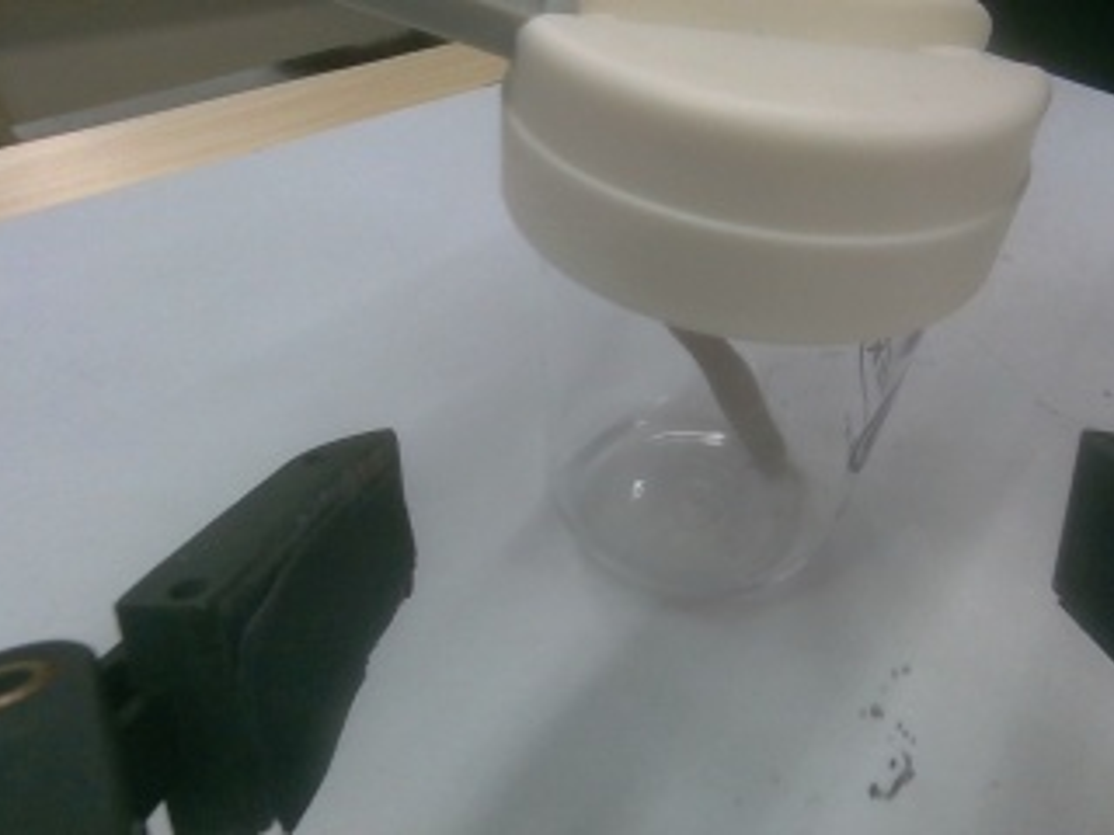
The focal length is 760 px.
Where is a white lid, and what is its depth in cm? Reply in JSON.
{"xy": [764, 182], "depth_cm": 8.9}
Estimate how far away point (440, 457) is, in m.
0.193
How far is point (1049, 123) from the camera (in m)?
0.394
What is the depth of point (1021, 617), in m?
0.176
